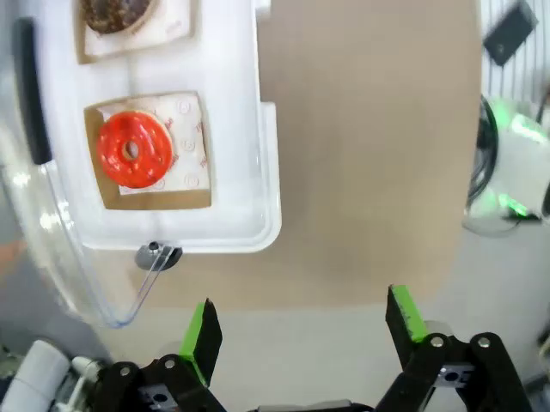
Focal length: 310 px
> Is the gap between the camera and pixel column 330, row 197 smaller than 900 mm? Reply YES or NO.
YES
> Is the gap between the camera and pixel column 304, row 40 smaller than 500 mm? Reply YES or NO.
YES
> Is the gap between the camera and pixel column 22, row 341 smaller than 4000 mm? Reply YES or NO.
YES
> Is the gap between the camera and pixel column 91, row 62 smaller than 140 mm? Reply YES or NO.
NO
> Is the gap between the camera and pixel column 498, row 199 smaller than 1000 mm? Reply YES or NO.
YES
